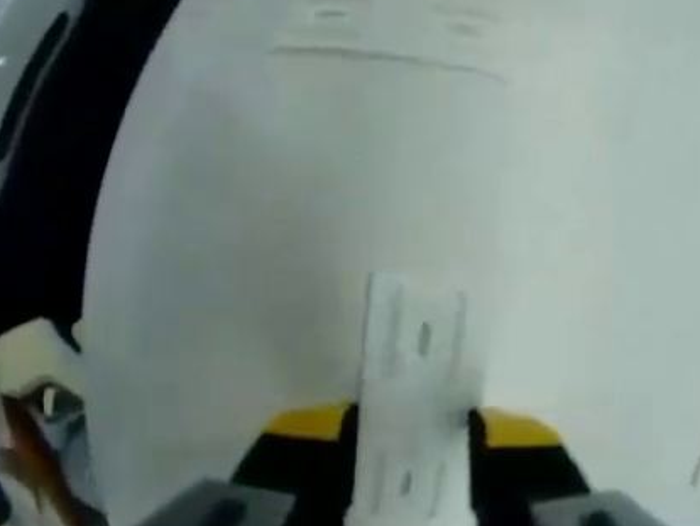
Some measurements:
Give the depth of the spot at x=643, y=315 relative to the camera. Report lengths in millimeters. 104 millimeters, roughly.
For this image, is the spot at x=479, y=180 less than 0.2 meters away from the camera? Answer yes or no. yes
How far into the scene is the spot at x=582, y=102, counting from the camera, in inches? Maybe 4.3 inches.
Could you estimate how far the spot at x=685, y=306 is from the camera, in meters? Approximately 0.100 meters.
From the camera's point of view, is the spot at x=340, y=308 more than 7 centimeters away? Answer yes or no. yes
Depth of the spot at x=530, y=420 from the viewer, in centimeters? 9.0 centimeters, roughly.
